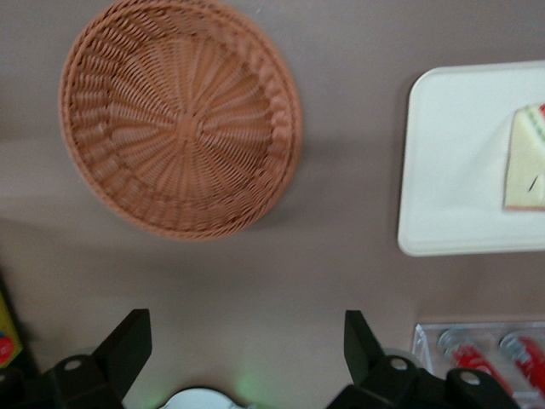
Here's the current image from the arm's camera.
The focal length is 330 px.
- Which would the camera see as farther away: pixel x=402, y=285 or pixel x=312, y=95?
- pixel x=402, y=285
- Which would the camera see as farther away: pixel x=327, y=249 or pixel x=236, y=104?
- pixel x=327, y=249
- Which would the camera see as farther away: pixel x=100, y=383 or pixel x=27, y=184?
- pixel x=27, y=184
